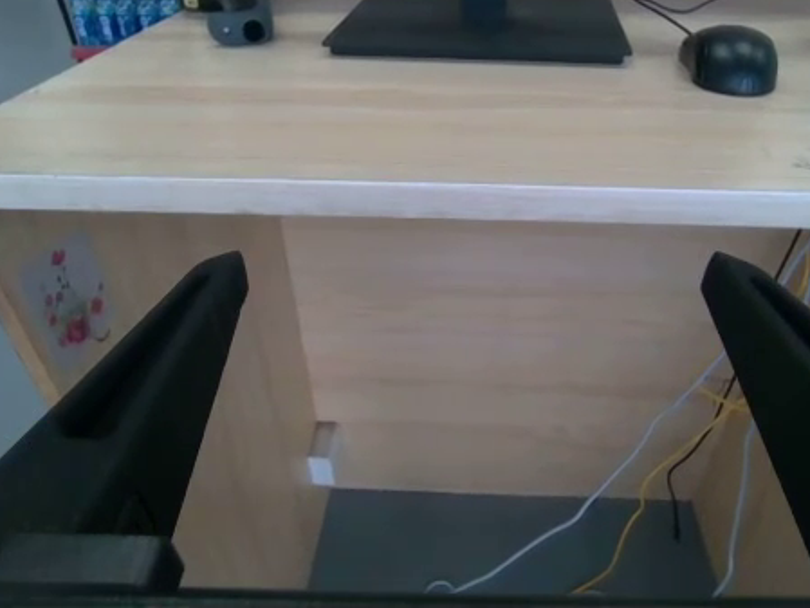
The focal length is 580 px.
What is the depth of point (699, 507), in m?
1.118
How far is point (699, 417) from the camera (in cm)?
101.8
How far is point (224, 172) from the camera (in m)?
0.295
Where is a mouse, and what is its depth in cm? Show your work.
Location: (727, 56)
Endpoints: (679, 61), (776, 61)
Span in pixels = 776 − 679 = 97 px
True span ≈ 6.4 cm
Distance from the camera = focal length × true span ÷ span in pixels = 580 × 6.4 ÷ 97 = 38.3 cm
